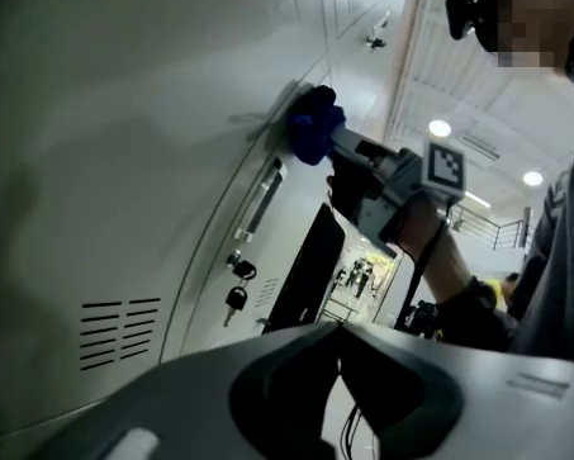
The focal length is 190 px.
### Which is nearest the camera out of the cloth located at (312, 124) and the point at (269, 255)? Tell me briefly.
It's the cloth located at (312, 124).

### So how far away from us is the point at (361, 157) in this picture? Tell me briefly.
That's 7.8 inches.

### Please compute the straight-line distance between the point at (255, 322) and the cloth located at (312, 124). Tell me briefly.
It's about 15.2 inches.

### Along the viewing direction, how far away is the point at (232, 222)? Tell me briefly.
Approximately 7.9 inches.

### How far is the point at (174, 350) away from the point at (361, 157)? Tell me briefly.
~11.7 inches

